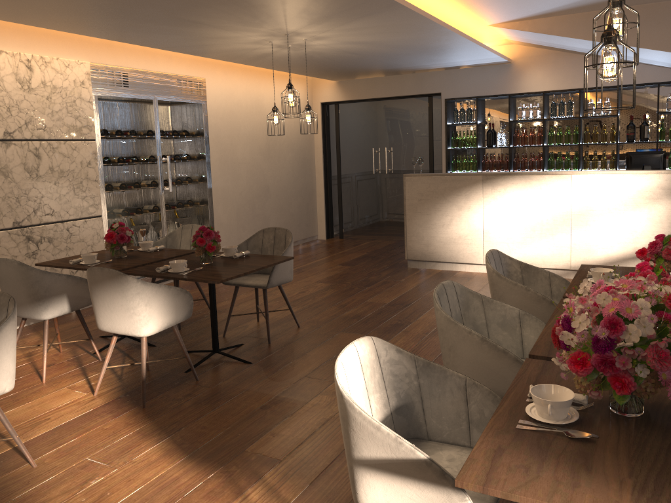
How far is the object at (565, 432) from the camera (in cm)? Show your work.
Endpoints: (516, 426), (598, 437)
Real span ~ 22.7 cm
Apparent span = sqrt((598 - 516)**2 + (437 - 426)**2) = 83 px
Focal length ~ 580 px
Distance = focal length * real span / apparent span = 580 * 22.7 / 83 = 158.6 cm
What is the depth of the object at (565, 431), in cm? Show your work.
Endpoints: (518, 423), (597, 438)
Real span ~ 22.5 cm
Apparent span = sqrt((597 - 518)**2 + (438 - 423)**2) = 80 px
Distance = focal length * real span / apparent span = 580 * 22.5 / 80 = 163.1 cm
